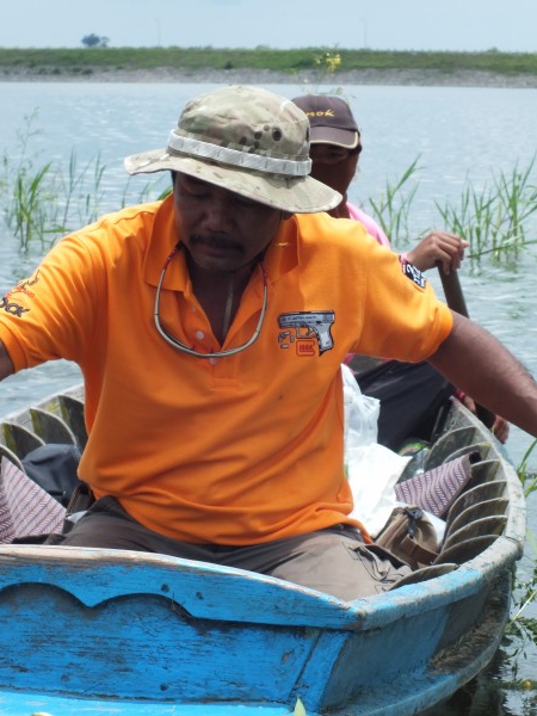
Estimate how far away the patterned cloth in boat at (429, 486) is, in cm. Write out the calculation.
Edges: (397, 501), (471, 468)
Real size ≈ 24.2 cm
Apparent size = √((471 − 397)² + (501 − 468)²) = 81 px
Focal length ≈ 1360 px
Distance from the camera = focal length × real size ÷ apparent size = 1360 × 24.2 ÷ 81 = 406.3 cm
